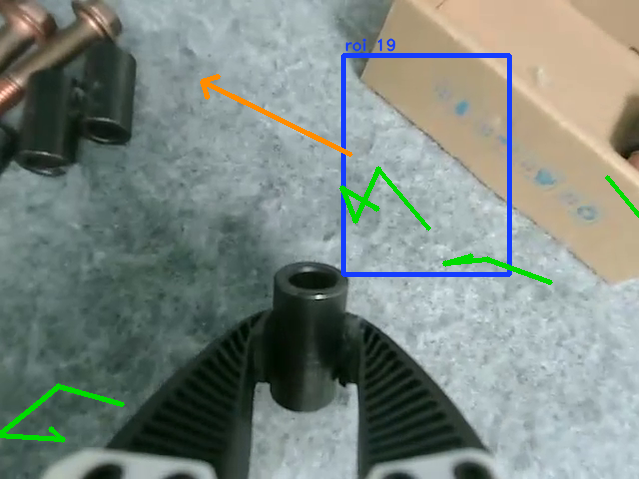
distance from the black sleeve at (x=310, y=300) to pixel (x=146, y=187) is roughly ten centimetres
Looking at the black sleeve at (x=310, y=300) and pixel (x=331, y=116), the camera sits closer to the black sleeve at (x=310, y=300).
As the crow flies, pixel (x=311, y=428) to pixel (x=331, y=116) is thirteen centimetres.
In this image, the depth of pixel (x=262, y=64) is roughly twenty centimetres.
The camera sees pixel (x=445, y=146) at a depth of twenty-one centimetres.
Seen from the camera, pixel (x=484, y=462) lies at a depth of seven centimetres.
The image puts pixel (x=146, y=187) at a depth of seventeen centimetres.
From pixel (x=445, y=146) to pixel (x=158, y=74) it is thirteen centimetres.
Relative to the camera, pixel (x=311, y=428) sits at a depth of fifteen centimetres.
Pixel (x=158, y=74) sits nineteen centimetres from the camera.
